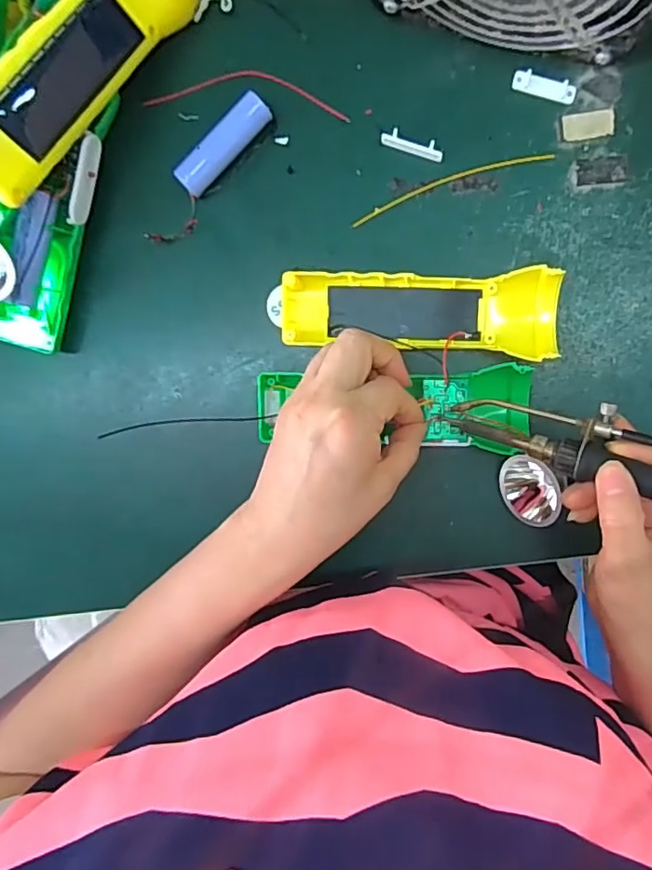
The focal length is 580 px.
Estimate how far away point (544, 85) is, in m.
0.335
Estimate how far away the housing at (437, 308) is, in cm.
34.6
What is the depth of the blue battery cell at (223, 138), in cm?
33.9
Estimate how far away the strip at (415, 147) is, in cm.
34.2
